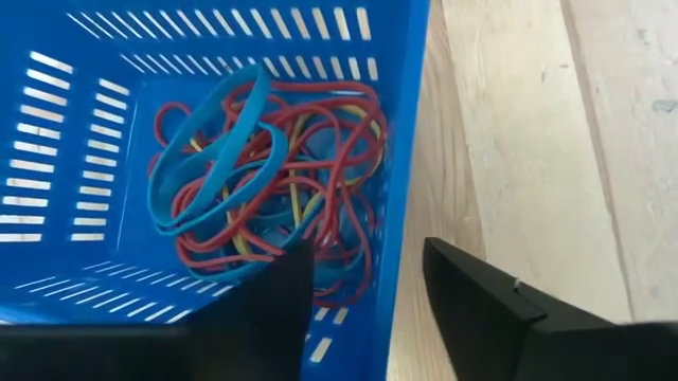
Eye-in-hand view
How far from the tips of my gripper is the blue bin near (403, 159)? Use cm.
Answer: 3.9
